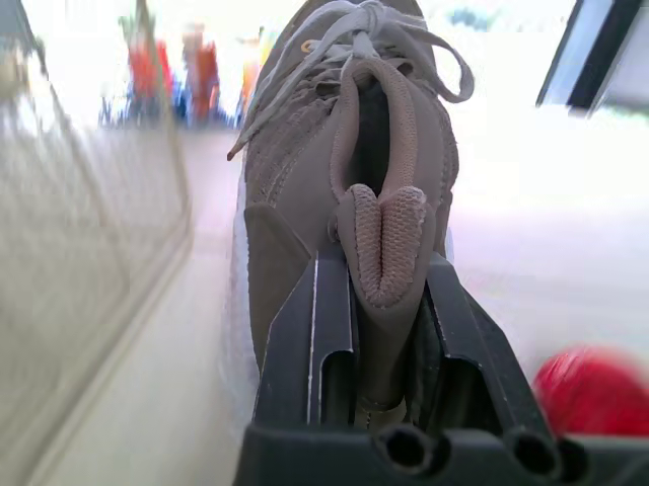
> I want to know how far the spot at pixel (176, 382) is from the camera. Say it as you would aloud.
Nine inches
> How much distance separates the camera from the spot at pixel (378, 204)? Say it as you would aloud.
Three inches
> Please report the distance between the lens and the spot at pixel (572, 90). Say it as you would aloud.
Thirty inches
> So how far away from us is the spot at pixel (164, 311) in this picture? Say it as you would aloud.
Eleven inches
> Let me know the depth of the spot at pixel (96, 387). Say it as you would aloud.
Nine inches
